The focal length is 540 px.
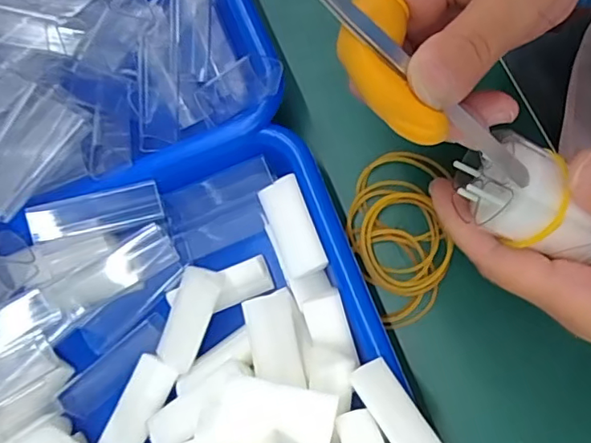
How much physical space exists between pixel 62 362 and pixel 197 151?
0.12 meters

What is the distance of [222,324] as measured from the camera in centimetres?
27.9

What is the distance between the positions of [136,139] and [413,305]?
0.541 ft

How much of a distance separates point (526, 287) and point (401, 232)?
83mm

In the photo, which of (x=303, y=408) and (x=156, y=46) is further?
(x=156, y=46)

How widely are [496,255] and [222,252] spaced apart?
0.457ft

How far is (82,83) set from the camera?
0.29 metres

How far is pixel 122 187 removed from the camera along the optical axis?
274mm

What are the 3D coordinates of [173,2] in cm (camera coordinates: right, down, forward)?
(-6.0, -11.2, 28.5)

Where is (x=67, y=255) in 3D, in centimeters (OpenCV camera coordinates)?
(-10.6, 1.5, 28.8)

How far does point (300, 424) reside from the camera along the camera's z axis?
0.22 meters

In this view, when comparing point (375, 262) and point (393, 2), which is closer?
point (393, 2)

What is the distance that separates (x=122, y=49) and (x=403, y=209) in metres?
0.16

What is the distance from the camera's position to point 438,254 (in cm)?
26.7

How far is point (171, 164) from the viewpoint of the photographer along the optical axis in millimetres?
276

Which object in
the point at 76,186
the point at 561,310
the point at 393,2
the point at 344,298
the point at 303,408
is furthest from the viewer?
the point at 76,186

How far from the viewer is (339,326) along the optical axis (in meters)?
0.24

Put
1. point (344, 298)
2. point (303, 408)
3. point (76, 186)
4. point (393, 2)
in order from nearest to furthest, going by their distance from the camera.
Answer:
point (393, 2) < point (303, 408) < point (344, 298) < point (76, 186)

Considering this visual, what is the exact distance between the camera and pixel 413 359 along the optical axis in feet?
0.85

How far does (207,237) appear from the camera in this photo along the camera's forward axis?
284 millimetres

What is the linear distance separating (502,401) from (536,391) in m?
0.02

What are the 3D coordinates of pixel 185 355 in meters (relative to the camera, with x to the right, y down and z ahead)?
(-0.047, 0.060, 0.264)

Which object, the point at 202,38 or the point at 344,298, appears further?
the point at 202,38
